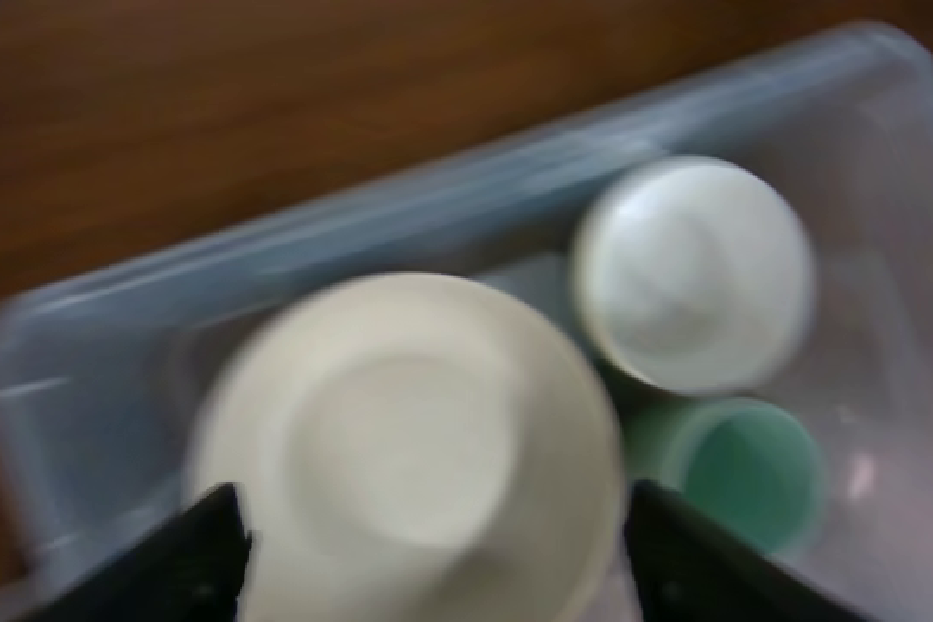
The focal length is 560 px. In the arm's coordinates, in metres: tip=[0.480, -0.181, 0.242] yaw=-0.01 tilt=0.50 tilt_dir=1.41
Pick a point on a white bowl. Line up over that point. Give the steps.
White bowl: pixel (408, 429)
Where the gripper would land: (408, 388)
Offset right in the image ≈ 0.000 m
Offset up in the image ≈ -0.023 m
Image right, in the arm's axes = (cos(yaw), sin(yaw)) = (cos(-0.01), sin(-0.01)) = (1.000, -0.010)
Image up, in the arm's axes = (-sin(yaw), cos(yaw)) = (0.010, 1.000)
Move = offset right * image right + offset up * image up = 0.000 * (1.000, -0.010) + (-0.023) * (0.010, 1.000) = (0.000, -0.023) m
Goal = tip + move = (0.480, -0.181) + (0.000, -0.023) = (0.480, -0.204) m
Length of the move = sqrt(0.000^2 + (-0.023)^2) = 0.023 m
Lined up before moving (within 0.02 m)? 0.023 >= 0.02, so no
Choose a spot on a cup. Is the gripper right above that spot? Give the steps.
Cup: pixel (726, 450)
Where the gripper would land: (408, 388)
Offset right in the image ≈ 0.172 m
Offset up in the image ≈ -0.031 m
Image right, in the arm's axes = (cos(yaw), sin(yaw)) = (cos(-0.01), sin(-0.01)) = (1.000, -0.010)
Image up, in the arm's axes = (-sin(yaw), cos(yaw)) = (0.010, 1.000)
Move = offset right * image right + offset up * image up = 0.172 * (1.000, -0.010) + (-0.031) * (0.010, 1.000) = (0.172, -0.033) m
Goal = tip + move = (0.480, -0.181) + (0.172, -0.033) = (0.652, -0.214) m
Length of the move = sqrt(0.172^2 + (-0.033)^2) = 0.175 m
Lined up (within 0.02 m)? 0.175 >= 0.02, so no
